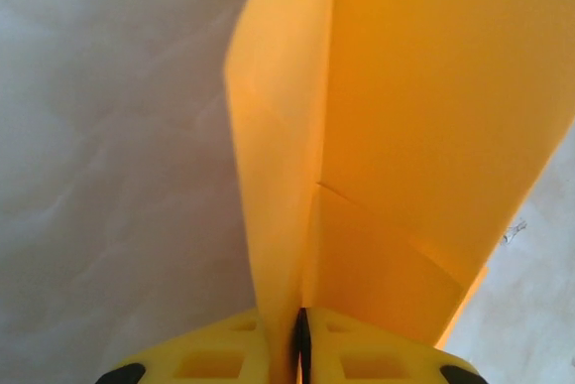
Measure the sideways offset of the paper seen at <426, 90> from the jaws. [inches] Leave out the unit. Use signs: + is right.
+1.4
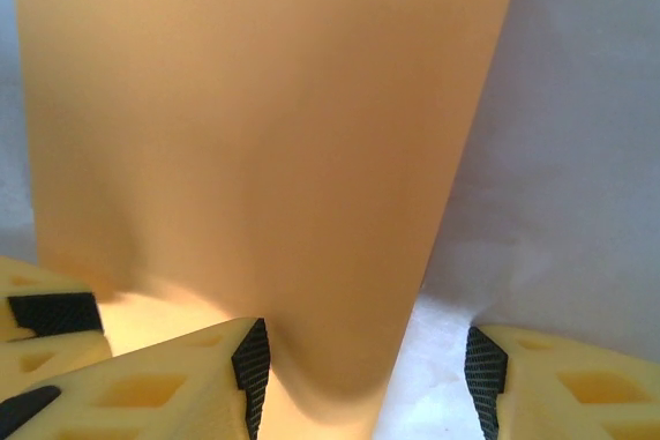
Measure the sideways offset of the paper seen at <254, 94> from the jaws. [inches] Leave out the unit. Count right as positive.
-0.9
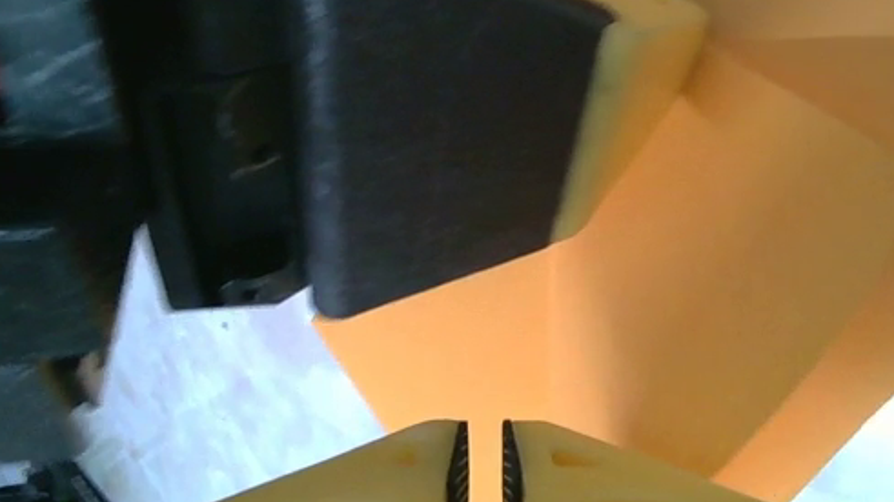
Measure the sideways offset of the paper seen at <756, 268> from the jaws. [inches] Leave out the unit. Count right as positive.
+1.8
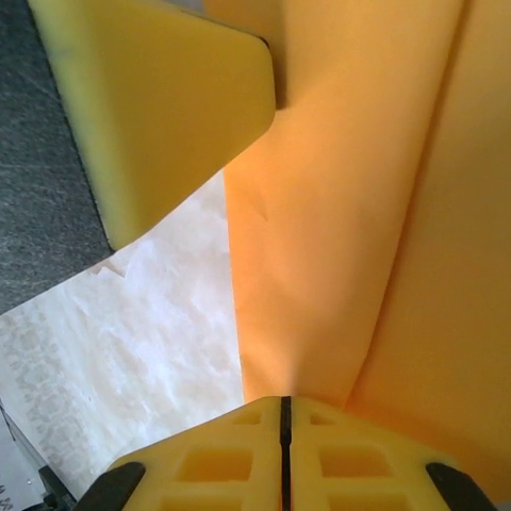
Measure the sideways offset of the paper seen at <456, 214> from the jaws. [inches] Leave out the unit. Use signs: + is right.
+1.0
